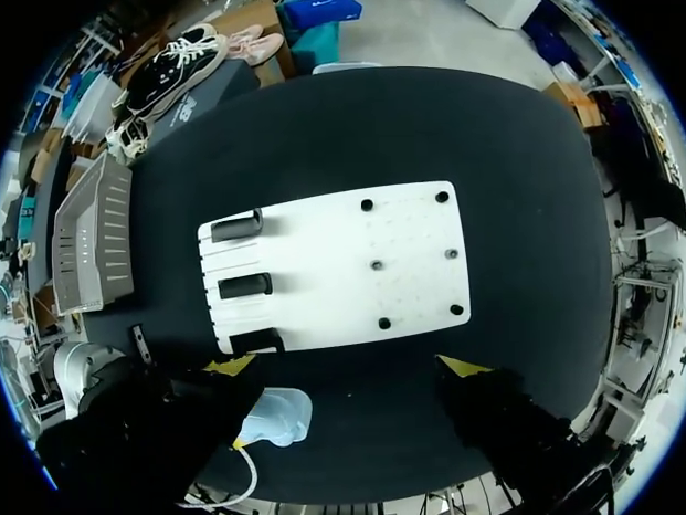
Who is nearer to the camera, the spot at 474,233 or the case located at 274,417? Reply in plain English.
That's the case located at 274,417.
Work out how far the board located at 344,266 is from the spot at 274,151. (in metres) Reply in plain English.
That's roughly 0.157 meters.
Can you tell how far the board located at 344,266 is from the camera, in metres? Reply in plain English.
The depth is 0.234 meters.
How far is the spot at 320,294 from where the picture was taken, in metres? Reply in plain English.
I'd estimate 0.236 meters.
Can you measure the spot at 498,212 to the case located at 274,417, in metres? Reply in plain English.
Looks like 0.293 meters.
